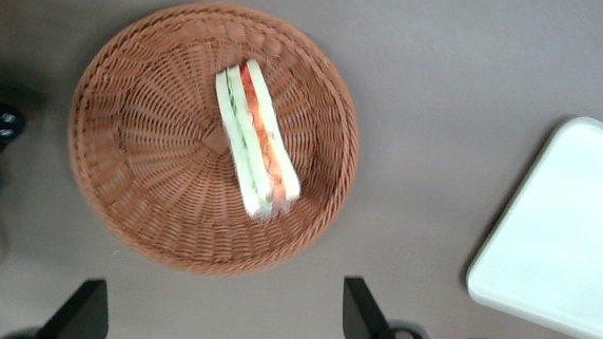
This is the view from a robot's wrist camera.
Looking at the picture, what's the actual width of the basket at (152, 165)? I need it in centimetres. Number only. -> 29.0
